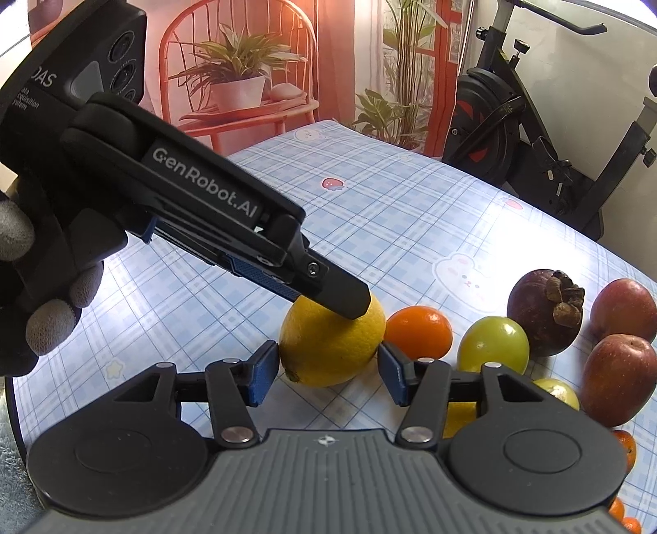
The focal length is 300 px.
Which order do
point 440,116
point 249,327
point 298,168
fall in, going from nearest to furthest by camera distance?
point 249,327 → point 298,168 → point 440,116

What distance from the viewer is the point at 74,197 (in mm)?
80

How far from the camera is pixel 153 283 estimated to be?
0.798ft

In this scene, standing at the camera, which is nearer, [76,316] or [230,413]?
[230,413]

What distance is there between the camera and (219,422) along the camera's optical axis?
61 mm

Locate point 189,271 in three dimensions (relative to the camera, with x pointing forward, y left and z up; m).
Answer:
(0.252, 0.119, 0.000)

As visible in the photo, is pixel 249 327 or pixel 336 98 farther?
pixel 336 98

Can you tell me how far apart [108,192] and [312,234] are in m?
0.206

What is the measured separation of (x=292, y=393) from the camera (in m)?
0.176

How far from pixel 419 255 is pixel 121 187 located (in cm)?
23.1

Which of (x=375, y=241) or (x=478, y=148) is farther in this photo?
(x=478, y=148)

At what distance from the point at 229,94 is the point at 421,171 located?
0.569 m

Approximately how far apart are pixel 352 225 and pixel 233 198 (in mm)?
216

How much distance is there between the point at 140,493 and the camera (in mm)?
35

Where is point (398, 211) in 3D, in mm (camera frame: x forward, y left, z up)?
(306, -75, 62)

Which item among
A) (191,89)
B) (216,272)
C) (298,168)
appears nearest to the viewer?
(216,272)

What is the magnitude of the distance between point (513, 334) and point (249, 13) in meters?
0.811

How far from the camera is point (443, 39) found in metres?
0.712

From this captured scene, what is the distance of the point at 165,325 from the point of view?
213 millimetres

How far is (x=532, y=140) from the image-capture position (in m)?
0.752

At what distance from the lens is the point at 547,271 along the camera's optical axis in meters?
0.169

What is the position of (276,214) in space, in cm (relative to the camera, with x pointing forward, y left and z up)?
(8.9, 1.4, 1.7)

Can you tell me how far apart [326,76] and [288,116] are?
6.23 inches
